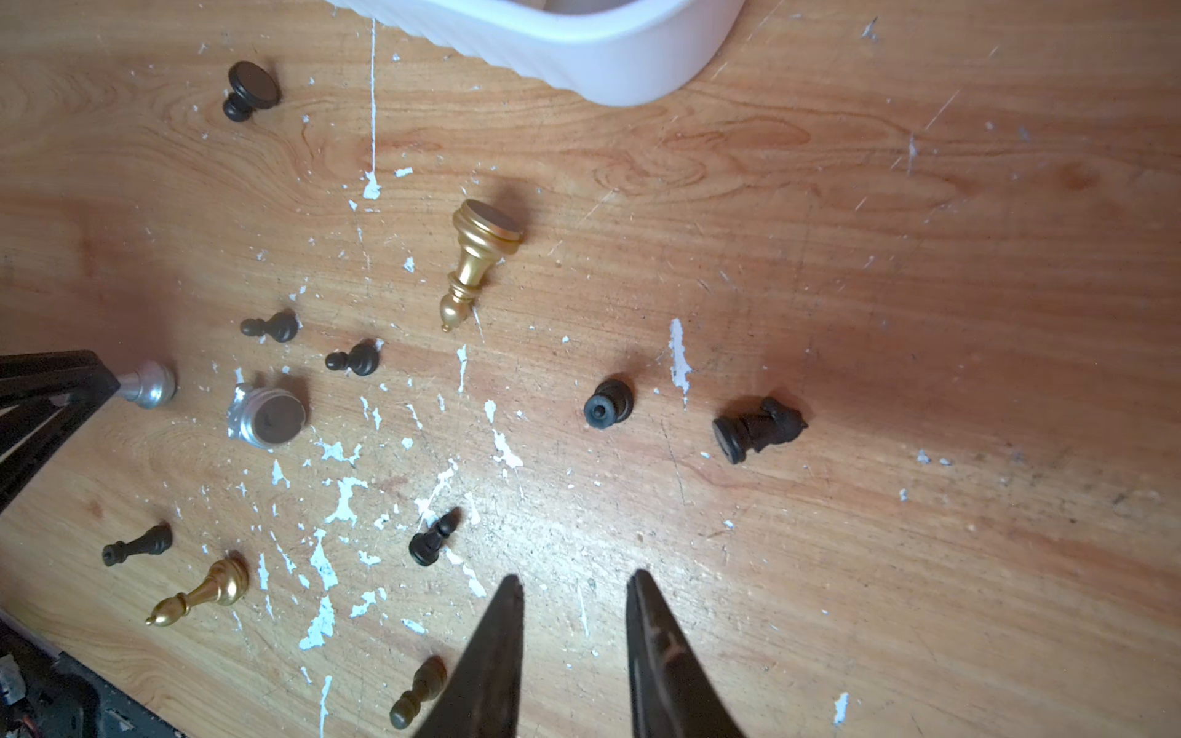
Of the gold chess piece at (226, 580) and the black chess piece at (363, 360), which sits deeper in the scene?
gold chess piece

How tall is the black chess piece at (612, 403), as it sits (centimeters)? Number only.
2.8

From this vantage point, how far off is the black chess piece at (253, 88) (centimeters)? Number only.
21.8

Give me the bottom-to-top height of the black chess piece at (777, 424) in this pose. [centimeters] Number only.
1.5

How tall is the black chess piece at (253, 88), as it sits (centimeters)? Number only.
2.0

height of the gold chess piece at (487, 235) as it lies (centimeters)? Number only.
2.8

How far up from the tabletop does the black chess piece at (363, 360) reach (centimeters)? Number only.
2.2

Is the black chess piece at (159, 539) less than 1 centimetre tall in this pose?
no

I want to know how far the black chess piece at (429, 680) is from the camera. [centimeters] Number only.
20.6

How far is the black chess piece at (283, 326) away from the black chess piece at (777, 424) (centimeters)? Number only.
25.2

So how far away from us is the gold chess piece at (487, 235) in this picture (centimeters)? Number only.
16.9

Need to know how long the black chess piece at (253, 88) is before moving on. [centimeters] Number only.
2.9

